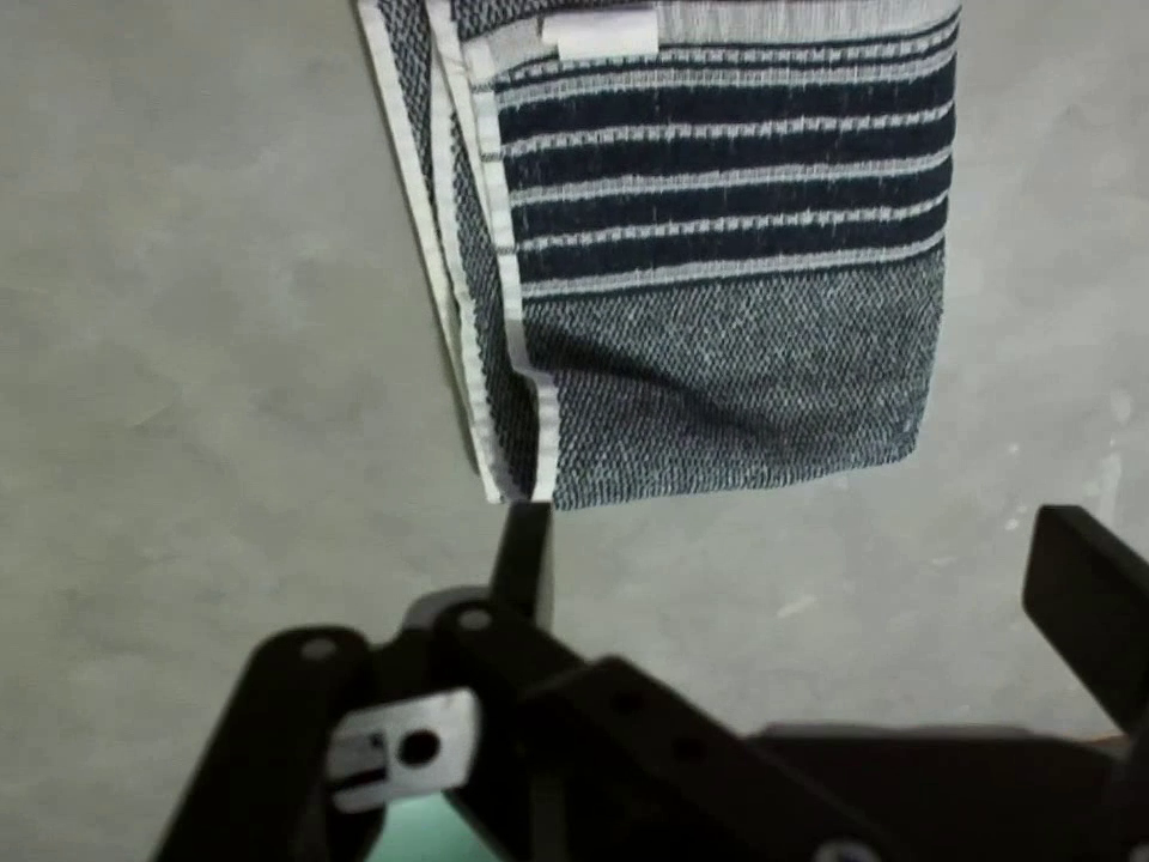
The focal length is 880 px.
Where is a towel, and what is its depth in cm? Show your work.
Location: (676, 193)
Edge pixels: (423, 254), (943, 254)
Apparent span = 943 - 423 = 520 px
Actual span ~ 21.6 cm
Distance = focal length * actual span / apparent span = 880 * 21.6 / 520 = 36.6 cm
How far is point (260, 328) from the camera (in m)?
0.39
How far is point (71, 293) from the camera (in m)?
0.38
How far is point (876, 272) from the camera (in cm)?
36.5
